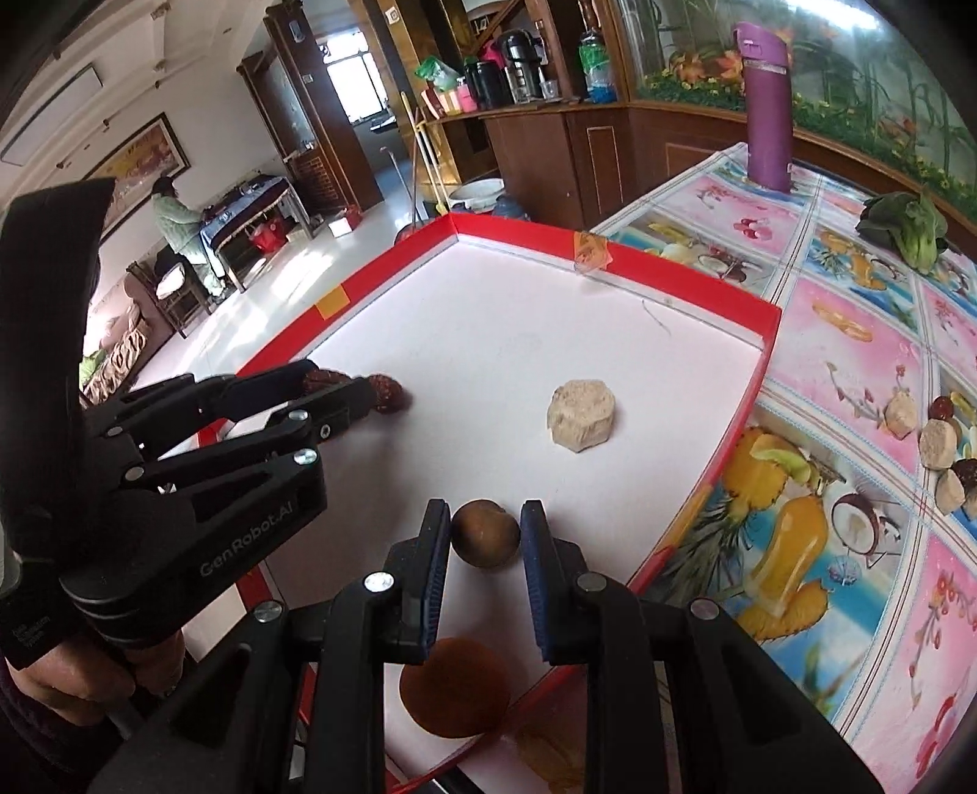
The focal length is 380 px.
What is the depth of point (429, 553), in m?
0.09
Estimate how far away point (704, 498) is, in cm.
9.9
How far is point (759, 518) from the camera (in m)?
0.12
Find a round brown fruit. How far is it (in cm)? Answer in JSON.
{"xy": [486, 538], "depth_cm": 12.0}
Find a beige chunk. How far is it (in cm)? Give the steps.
Location: (581, 416)
Edges: (581, 379), (581, 451)
Apparent span = 451 − 379 = 72 px
Actual span ≈ 2.9 cm
Distance from the camera = focal length × actual span / apparent span = 380 × 2.9 / 72 = 15.3 cm
